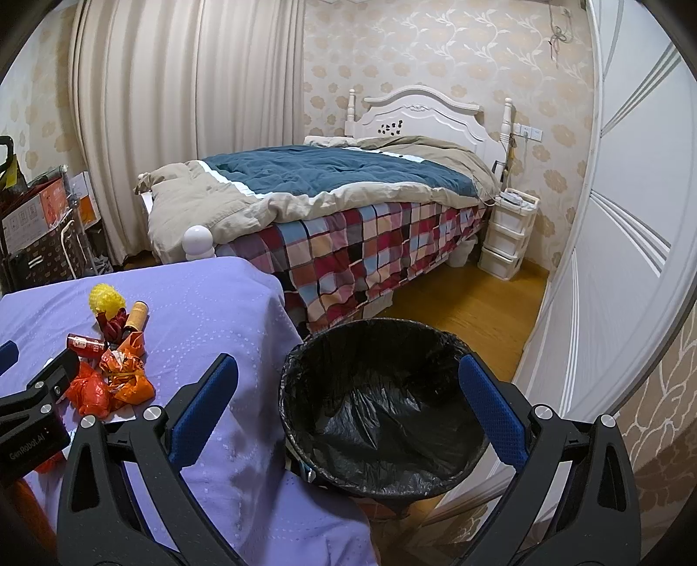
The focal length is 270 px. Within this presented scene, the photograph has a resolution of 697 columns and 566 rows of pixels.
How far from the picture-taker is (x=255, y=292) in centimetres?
34.7

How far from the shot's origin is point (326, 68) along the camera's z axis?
6.944 feet

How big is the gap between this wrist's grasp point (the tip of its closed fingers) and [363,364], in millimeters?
308

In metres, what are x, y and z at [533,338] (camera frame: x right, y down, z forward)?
(0.809, 0.252, 0.957)

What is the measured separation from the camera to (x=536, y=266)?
1684 millimetres

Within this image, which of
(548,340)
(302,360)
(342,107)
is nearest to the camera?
(302,360)

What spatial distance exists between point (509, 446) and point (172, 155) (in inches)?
86.99

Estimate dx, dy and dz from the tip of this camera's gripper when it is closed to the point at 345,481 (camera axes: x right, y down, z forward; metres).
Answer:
(-0.004, 0.155, 0.075)

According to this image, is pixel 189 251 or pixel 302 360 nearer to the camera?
pixel 302 360

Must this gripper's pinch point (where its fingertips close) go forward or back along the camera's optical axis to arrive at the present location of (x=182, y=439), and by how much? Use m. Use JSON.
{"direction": "back", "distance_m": 0.072}

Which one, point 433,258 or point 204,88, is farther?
point 204,88

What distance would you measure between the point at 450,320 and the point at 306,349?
108.4 cm

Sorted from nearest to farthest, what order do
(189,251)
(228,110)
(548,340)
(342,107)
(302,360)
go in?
(302,360) → (189,251) → (548,340) → (228,110) → (342,107)

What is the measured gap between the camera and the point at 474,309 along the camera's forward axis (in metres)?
1.351

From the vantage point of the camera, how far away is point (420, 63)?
165.7 centimetres

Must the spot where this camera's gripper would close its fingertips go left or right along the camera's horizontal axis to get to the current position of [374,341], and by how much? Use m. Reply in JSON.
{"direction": "right", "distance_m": 0.039}

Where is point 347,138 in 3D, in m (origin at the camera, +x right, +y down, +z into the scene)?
(-0.010, -1.151, 1.947)

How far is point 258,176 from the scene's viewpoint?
0.775 m

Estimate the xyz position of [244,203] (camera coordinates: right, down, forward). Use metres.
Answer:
(-0.220, -0.164, 0.518)

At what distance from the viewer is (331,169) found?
104.0 centimetres

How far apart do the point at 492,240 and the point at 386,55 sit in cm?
192.8

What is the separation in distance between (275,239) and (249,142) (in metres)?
1.888

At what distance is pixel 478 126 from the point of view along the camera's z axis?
1.569 m

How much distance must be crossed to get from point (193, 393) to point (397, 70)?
264.2 centimetres

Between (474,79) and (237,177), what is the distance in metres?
1.886

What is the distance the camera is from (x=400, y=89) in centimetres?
183.8
